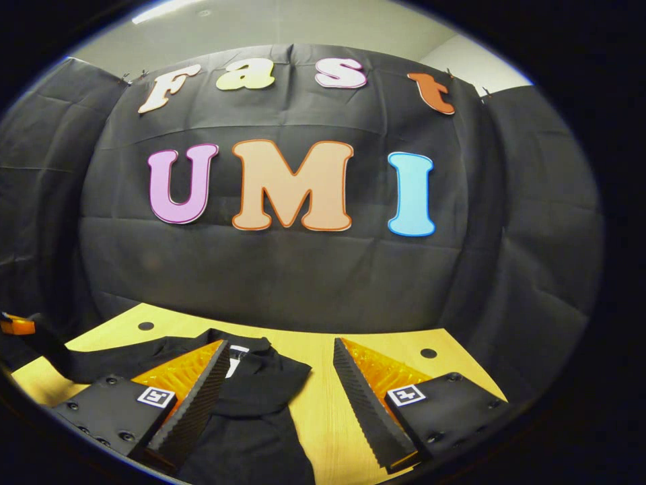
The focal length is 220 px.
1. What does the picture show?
A fisheye view of two gripper fingers over a black garment on a light wooden table, with colourful letters reading "Fast UMI" on a black backdrop behind.
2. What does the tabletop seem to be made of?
It seems to be made of light-coloured wood or a wood-look laminate.
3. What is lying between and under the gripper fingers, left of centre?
A black collared garment
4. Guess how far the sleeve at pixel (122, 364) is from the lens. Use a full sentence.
The image puts the sleeve at pixel (122, 364) at a depth of 26 centimeters.
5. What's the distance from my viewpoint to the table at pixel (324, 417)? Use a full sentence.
The camera depth at the table at pixel (324, 417) is 27 centimeters.
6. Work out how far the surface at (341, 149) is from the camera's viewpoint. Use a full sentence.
The distance between the lens and the surface at (341, 149) is 60 centimeters.
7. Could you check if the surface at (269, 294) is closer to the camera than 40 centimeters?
Nope.
